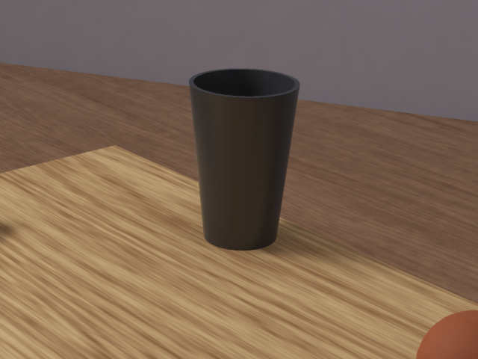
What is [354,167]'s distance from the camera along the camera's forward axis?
344.2 cm

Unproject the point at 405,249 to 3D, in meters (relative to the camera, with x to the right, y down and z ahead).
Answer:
(0.483, 0.203, 2.799)

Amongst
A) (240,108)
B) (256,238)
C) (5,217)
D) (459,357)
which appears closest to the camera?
(459,357)

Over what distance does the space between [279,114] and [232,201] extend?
0.066 m

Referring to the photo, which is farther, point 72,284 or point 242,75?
point 242,75

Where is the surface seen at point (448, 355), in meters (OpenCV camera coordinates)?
(0.096, 0.081, 0.443)

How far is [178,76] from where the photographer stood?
14.445 feet

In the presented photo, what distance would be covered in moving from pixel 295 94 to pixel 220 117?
2.04 inches

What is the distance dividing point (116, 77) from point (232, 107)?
396.9cm

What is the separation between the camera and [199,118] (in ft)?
2.044

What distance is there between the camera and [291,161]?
3476mm

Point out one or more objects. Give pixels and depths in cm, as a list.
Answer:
- cup (242, 152): 61.7 cm

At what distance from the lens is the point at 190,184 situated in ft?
2.500

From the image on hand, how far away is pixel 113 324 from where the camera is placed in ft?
1.812

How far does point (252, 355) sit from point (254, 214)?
135 millimetres

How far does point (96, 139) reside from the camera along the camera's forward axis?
3.656 metres

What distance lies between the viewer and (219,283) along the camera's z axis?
604 millimetres

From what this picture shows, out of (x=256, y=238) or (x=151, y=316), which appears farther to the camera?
(x=256, y=238)
